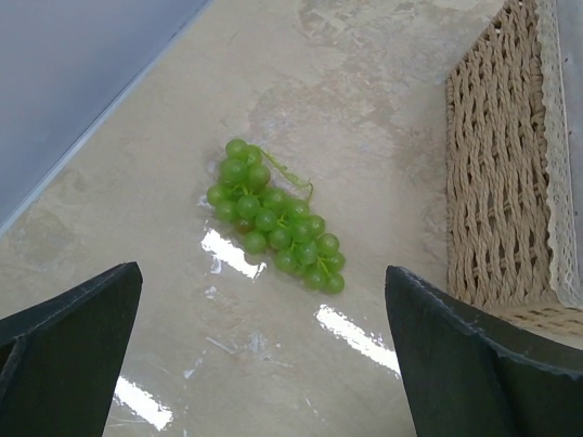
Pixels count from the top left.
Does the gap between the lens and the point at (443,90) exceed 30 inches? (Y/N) N
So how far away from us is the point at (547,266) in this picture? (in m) Roughly 0.250 metres from the viewpoint.
